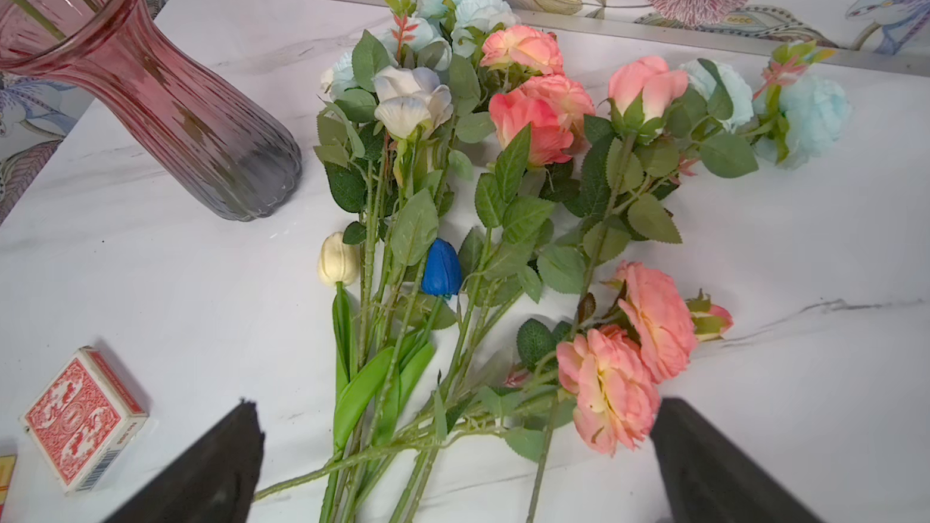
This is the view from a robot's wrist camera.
Question: how far do the fingers have to go forward to get to the vase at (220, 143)
Answer: 0.260 m

Question: what's the side-to-side gap from the fingers to the vase
Answer: Left 0.202 m

Question: From the fingertips, how far forward (along the gripper axis) is the blue bud at (442, 265)?
Answer: 0.205 m

Question: Which way should the end effector shift to line up with the blue bud at (442, 265), left or right?
Answer: Left

